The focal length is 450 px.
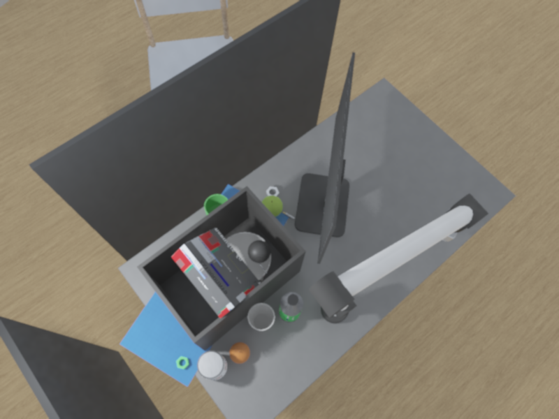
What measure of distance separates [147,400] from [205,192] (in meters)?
0.980

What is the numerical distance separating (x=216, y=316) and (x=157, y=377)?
37.49 inches

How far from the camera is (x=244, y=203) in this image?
137.0 cm

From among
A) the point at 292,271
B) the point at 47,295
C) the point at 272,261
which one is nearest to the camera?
the point at 292,271

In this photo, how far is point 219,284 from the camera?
1.140 meters

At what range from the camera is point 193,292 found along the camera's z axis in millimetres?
1395

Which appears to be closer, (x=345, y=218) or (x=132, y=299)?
(x=345, y=218)

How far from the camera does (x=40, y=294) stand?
88.13 inches

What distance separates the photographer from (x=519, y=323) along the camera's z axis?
7.402 ft

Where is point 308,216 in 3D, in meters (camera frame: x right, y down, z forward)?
(0.098, 0.022, 1.500)

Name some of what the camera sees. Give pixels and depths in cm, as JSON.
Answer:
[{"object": "box", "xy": [216, 271], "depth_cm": 116.1}, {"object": "ball", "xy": [258, 251], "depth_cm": 125.7}, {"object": "can", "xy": [212, 365], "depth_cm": 121.4}, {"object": "cup", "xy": [260, 316], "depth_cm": 137.3}]

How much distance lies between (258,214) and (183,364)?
1.635 ft

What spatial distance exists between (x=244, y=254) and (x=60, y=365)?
0.638m

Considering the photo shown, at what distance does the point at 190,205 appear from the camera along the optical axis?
84.99 inches

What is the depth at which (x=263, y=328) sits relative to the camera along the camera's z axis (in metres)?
1.359

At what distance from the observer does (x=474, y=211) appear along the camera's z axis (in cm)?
114.7

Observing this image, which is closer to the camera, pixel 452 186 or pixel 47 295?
pixel 452 186

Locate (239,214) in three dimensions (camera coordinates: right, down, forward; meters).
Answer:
(-0.127, 0.017, 1.411)
